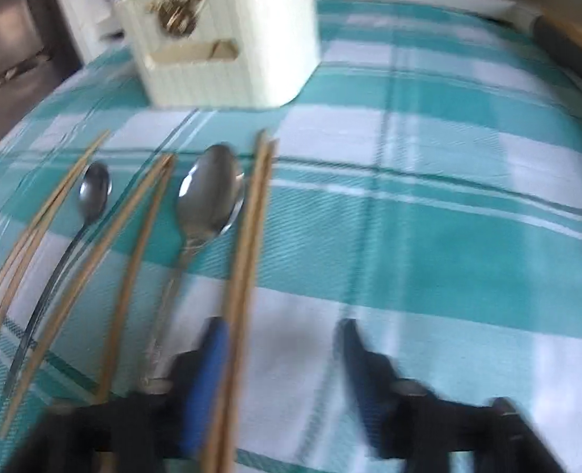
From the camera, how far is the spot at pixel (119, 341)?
144mm
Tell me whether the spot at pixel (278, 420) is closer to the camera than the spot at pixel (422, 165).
yes
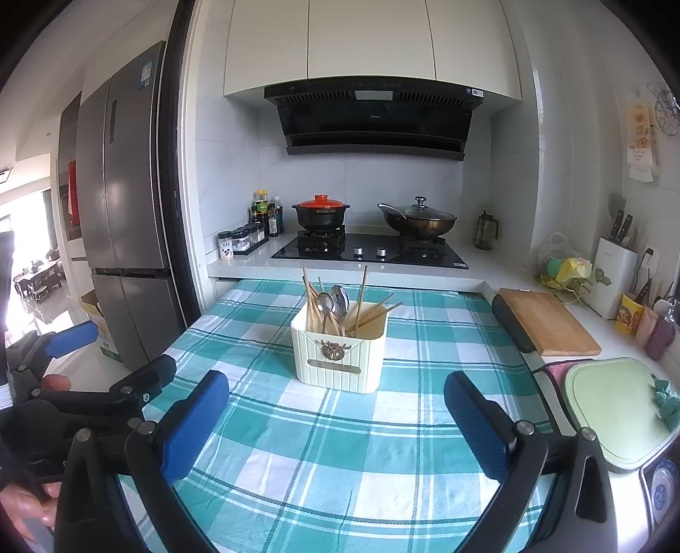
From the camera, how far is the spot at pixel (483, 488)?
253mm
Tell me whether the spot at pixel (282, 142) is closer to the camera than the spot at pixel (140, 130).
no
